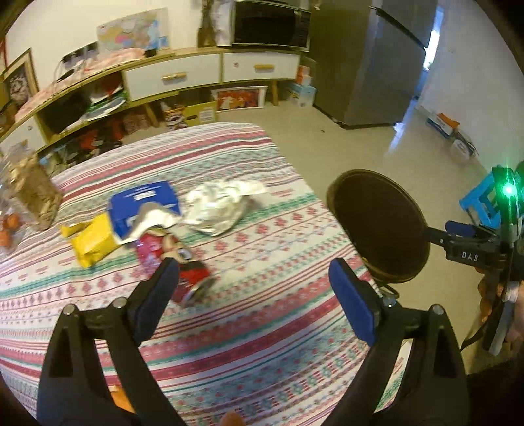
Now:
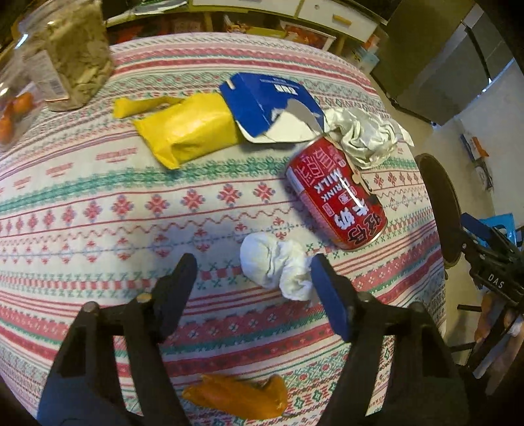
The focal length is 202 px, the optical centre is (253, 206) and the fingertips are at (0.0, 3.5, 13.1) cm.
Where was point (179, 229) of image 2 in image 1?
[96, 300]
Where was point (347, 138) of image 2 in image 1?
[193, 215]
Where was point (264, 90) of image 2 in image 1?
[125, 205]
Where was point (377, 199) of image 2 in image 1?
[203, 266]
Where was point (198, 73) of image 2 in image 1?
[106, 194]
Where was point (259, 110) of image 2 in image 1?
[121, 222]
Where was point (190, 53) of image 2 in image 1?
[103, 176]
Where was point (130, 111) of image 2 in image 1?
[70, 232]
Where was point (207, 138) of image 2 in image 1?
[101, 246]
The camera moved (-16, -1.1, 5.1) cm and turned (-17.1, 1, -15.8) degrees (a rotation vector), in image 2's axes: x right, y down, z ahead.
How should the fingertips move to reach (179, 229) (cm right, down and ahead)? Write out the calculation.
In image 1: (96, 300)
Lens distortion: too large to triangulate
Estimated depth: about 13.6 cm
Right of the camera: about -5.2 cm
Down from the camera: about 1.6 cm
Offset = (right, down, depth) - fingertips = (-5.2, 1.6, 13.6) - (0.0, 3.5, 13.1) = (-5.2, -1.9, 0.5) cm
If I closed now, would that point be between the fingertips? no
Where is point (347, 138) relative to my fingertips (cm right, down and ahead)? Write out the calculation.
In image 1: (193, 215)
Lens distortion: too large to triangulate
Estimated depth: about 17.0 cm
Right of the camera: about 9.0 cm
Down from the camera: about -6.5 cm
Offset = (right, down, depth) - fingertips = (9.0, -6.5, 17.0) - (0.0, 3.5, 13.1) = (9.0, -10.0, 3.9) cm
If I closed now, would that point be between the fingertips? no
